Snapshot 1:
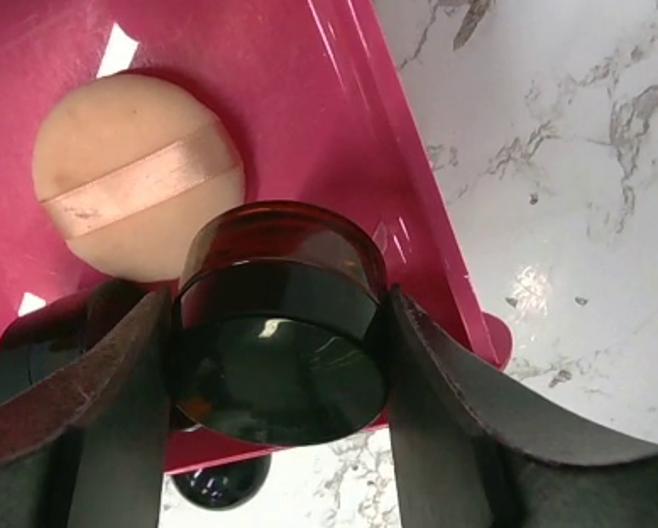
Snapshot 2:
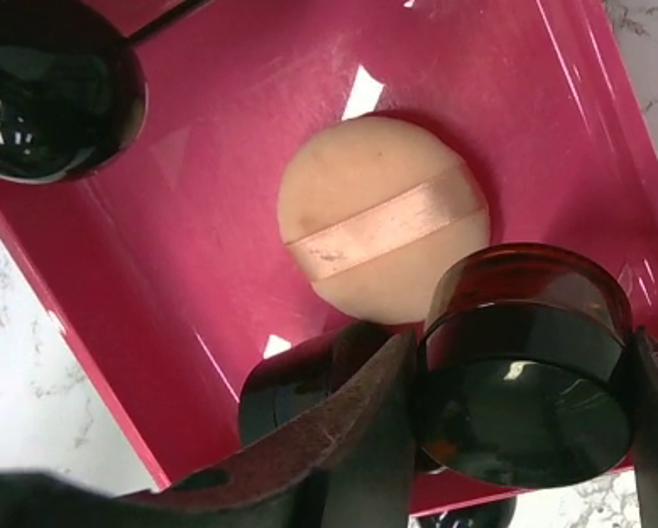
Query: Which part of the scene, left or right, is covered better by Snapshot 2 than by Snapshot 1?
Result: Left
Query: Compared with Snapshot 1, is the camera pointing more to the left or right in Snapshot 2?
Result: Left
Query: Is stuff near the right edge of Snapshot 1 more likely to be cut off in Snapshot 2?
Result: Yes
